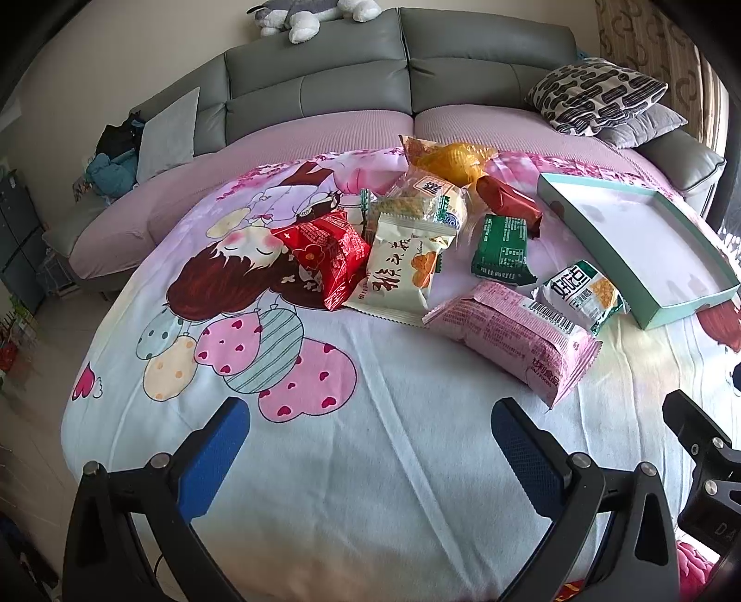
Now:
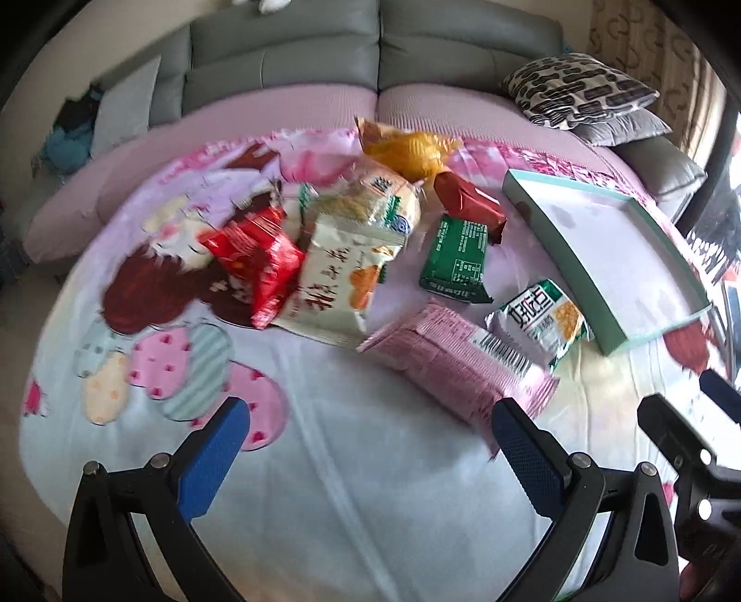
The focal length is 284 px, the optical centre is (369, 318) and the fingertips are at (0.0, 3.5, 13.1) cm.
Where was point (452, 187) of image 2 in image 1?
[493, 190]
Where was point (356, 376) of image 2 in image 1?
[420, 346]
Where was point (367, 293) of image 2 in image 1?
[429, 275]
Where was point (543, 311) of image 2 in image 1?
[581, 286]
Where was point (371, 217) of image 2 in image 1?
[425, 214]
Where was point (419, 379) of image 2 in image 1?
[477, 345]
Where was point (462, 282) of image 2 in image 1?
[509, 264]
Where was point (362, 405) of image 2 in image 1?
[427, 370]
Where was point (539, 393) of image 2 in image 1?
[584, 353]
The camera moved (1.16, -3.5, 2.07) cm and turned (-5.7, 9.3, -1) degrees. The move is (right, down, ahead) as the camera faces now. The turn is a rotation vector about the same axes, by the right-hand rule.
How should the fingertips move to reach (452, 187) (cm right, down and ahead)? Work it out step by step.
Match in image 1: (493, 190)
Lens distortion: too large to triangulate
Depth ~ 20.8 cm
Right of the camera ~ 6.8 cm
Down from the camera ~ -10.7 cm
Offset = (right, down, depth) - fingertips = (6.8, -10.7, 20.8) - (0.0, 3.5, 13.1) = (6.8, -14.2, 7.7) cm
Is that point where the fingertips would close? no
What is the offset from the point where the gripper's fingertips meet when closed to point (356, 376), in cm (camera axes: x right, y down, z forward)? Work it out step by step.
Match in image 1: (420, 346)
Lens distortion: small
Corrected for the turn = (420, 346) rotated by (5.7, -9.3, 1) degrees = (373, 318)
Disparity in y = 318 - 376 = -58 px
Pixels from centre = 318 - 318 = 0 px
Depth = (focal length * move down - pixels from centre * move ahead) / disparity = (284 * (-3.5) - 0 * 2.07) / (-58) = (-994 - 0) / (-58) = -994 / (-58) = 17.1 cm
Right of the camera = (x - centre x) * depth / focal length = (356 - 369) * 17.1 / 284 = -0.8 cm
Down from the camera = (y - centre y) * depth / focal length = (376 - 318) * 17.1 / 284 = 3.5 cm
Offset = (right, down, depth) - fingertips = (-0.8, 3.5, 17.1) - (0.0, 3.5, 13.1) = (-0.8, 0.0, 4.0) cm
Is that point where the fingertips would close? no
